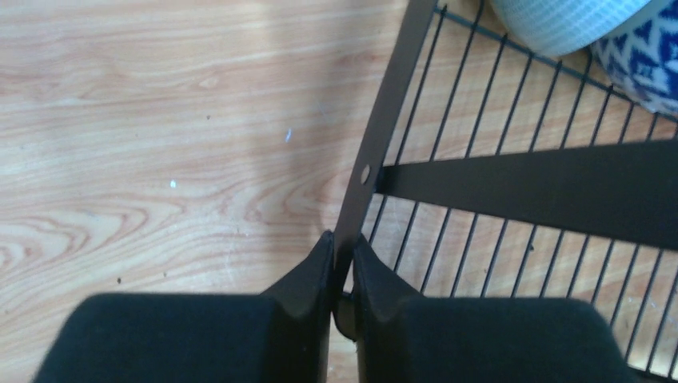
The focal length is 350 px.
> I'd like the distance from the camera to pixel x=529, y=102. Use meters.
Pixel x=529, y=102 is at a depth of 0.210 meters.
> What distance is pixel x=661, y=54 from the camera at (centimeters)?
Along the camera's viewing axis, pixel x=661, y=54 is 14.5 centimeters out.
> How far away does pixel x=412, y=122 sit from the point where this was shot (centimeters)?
Pixel x=412, y=122 is at a depth of 19.7 centimeters.
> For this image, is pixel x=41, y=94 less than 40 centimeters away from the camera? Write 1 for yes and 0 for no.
1
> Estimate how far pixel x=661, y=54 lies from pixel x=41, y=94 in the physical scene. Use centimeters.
Measured in 3D, the distance from pixel x=41, y=94 to pixel x=661, y=54 is 28.0 centimeters.
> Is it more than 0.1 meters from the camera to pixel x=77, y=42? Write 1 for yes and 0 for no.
1
